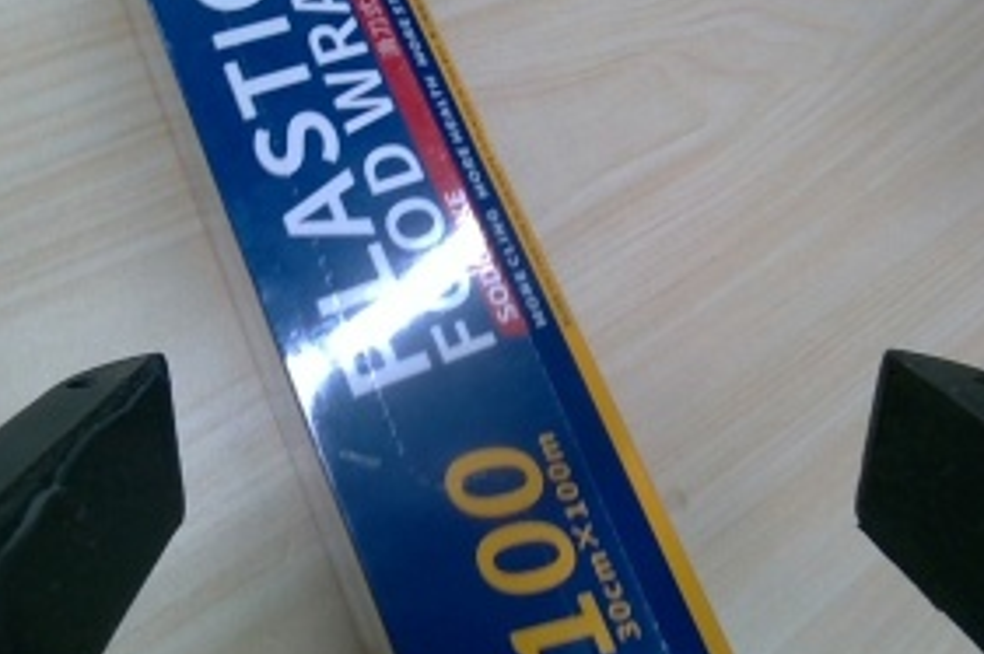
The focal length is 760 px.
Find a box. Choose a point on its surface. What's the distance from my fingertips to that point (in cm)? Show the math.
Where the fingertips would meet: pixel (510, 386), depth ≈ 11.4 cm
Box: pixel (555, 641), depth ≈ 11.3 cm
Forward = object depth - fingertip depth = 11.3 - 11.4 = -0.1 cm
Right of the fingertips ≈ 0.7 cm
Down from the fingertips ≈ 3.8 cm
Total distance = sqrt(forward^2 + right^2 + down^2) = sqrt((-0.1)^2 + 0.7^2 + 3.8^2) = 3.9 cm
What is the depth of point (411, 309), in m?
0.123
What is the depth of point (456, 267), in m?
0.126
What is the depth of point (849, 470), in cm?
19.9
